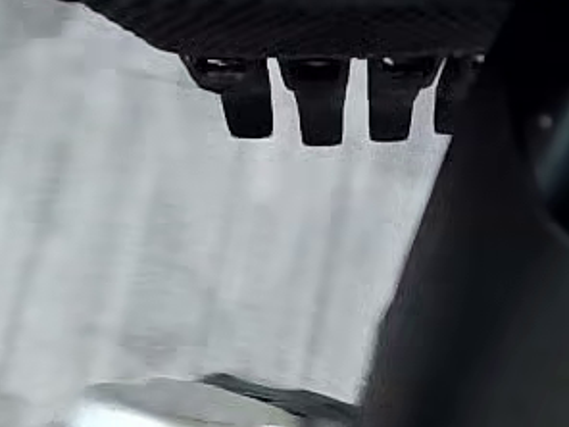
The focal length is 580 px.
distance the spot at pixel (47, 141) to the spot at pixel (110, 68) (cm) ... 10.2
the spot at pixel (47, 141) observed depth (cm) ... 65.3
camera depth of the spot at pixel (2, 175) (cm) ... 65.0
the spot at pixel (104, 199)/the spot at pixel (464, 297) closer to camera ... spot at pixel (464, 297)
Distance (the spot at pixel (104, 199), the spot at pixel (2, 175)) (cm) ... 10.5
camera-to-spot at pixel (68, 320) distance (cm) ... 63.1
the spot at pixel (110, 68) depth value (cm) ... 66.2
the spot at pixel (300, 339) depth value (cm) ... 62.8
